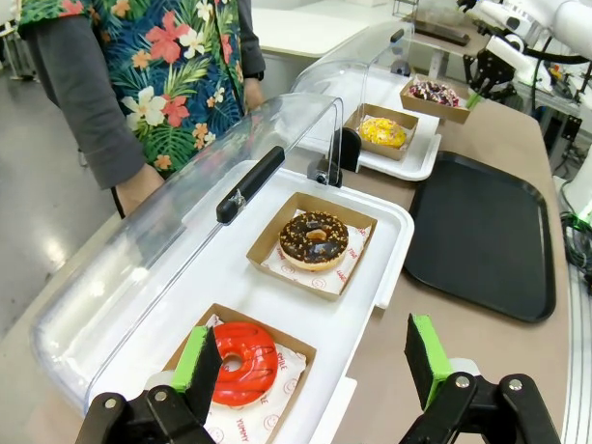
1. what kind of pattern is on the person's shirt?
it has a tropical print of flowers and leaves.
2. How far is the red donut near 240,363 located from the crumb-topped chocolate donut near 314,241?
about 189 mm
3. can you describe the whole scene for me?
donuts in small cardboard boxes sit on white trays with clear lids, and an empty black tray lies beside them on a tan table. a person in a bright shirt stands on the far side of the trays, and part of a white robot arm is visible in the background. the gripper's dark fingers with green pads show at the bottom.
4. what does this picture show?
it shows a robot gripper's view of boxed donuts on white trays next to an empty black tray, with a person standing nearby.
